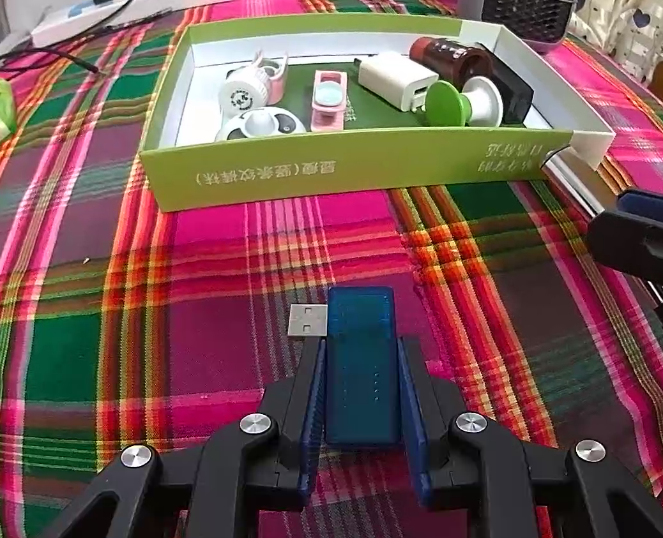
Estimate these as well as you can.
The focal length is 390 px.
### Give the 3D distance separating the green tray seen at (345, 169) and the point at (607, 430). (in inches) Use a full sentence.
Taking depth into account, the green tray seen at (345, 169) and the point at (607, 430) are 6.0 inches apart.

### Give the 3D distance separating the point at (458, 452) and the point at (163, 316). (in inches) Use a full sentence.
Taking depth into account, the point at (458, 452) and the point at (163, 316) are 4.4 inches apart.

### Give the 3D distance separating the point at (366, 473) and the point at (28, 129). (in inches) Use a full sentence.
Taking depth into account, the point at (366, 473) and the point at (28, 129) are 11.9 inches apart.

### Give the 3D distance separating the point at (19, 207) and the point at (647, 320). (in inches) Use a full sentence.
Taking depth into account, the point at (19, 207) and the point at (647, 320) are 13.1 inches apart.

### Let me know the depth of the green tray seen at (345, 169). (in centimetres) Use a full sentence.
From where the picture was taken, the green tray seen at (345, 169) is about 16.5 centimetres away.

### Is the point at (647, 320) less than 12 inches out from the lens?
yep

